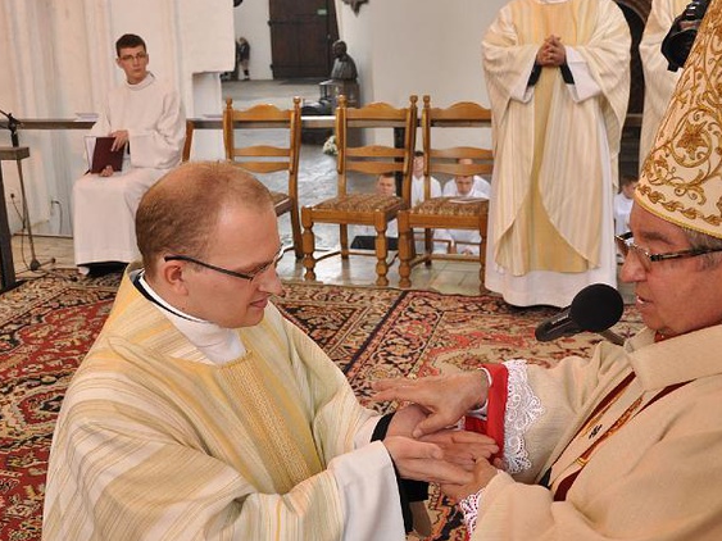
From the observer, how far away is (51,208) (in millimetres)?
9203

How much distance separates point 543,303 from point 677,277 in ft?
13.9

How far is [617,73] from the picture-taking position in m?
5.69

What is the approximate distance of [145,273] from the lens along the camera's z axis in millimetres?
2086

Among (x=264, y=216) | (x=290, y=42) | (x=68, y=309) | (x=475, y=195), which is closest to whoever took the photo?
(x=264, y=216)

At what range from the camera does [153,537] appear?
1687 millimetres

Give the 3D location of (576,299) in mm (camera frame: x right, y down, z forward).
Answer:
(461, 62, 2035)

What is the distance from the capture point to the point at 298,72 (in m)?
20.2

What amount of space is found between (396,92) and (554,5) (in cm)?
537

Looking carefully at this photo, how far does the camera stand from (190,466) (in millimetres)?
1770

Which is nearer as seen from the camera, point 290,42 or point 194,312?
point 194,312

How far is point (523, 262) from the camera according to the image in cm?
591

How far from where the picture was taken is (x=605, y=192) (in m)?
5.82

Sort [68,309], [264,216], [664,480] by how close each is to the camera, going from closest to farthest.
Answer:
[664,480] < [264,216] < [68,309]

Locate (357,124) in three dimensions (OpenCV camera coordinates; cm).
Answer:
(-3, -111, 718)

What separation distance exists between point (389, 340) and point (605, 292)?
3.40 meters

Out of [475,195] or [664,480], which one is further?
[475,195]

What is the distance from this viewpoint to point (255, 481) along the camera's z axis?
205 centimetres

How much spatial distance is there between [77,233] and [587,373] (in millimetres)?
5510

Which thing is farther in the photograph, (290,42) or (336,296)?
(290,42)

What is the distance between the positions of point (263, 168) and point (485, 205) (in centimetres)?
182

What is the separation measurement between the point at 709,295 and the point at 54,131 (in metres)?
8.06

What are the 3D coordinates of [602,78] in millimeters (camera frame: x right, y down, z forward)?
(1437, -1144, 5653)
